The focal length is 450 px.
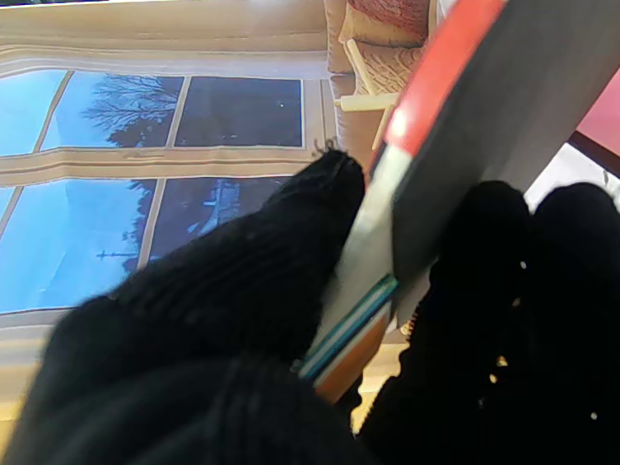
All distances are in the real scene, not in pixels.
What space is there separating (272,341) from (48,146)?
86.5 centimetres

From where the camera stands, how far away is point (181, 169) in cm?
76.7

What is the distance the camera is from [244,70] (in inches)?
38.07

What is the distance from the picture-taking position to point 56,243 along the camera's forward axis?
0.68 m

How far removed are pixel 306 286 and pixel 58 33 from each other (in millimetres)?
1152

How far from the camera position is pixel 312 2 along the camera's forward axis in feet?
3.39

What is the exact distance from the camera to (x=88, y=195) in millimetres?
734

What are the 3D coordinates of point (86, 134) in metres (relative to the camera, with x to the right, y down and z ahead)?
(-0.374, -0.166, 0.828)

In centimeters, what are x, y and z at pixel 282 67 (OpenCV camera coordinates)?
(-5.1, -34.5, 97.5)

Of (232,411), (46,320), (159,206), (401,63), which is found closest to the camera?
(232,411)

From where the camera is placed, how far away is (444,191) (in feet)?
0.31

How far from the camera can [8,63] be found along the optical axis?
0.97 metres

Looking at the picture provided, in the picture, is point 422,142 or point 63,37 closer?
point 422,142

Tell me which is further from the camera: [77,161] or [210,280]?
[77,161]

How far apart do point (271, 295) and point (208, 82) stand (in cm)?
93.4

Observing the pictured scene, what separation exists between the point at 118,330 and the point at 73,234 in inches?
27.18

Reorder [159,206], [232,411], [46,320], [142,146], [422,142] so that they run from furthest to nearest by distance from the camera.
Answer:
[142,146]
[159,206]
[46,320]
[422,142]
[232,411]

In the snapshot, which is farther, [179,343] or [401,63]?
[401,63]

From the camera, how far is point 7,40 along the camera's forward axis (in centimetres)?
100.2

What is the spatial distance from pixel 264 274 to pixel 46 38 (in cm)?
115.2

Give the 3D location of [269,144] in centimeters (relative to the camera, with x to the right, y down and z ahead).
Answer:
(-6.6, -15.4, 81.1)

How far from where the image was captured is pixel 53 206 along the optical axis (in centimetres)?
72.1
